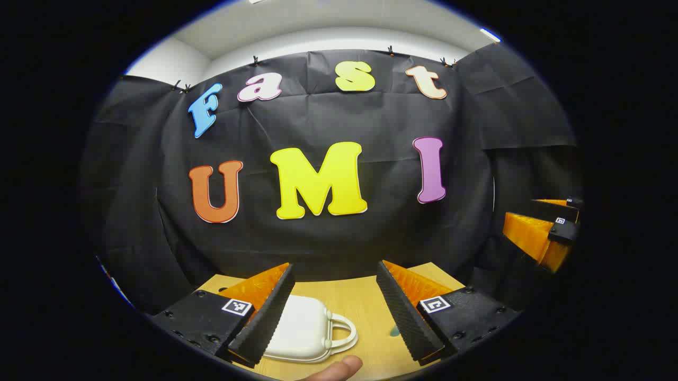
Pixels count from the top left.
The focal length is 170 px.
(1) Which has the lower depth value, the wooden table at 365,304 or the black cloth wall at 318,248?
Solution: The wooden table
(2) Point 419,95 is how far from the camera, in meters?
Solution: 0.601 m
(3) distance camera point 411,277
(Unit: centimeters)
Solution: 9.9 cm
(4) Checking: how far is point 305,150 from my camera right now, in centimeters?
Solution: 57.5 cm
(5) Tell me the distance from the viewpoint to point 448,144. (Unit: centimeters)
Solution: 59.9 cm
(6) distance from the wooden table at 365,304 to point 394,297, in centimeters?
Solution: 49.2 cm
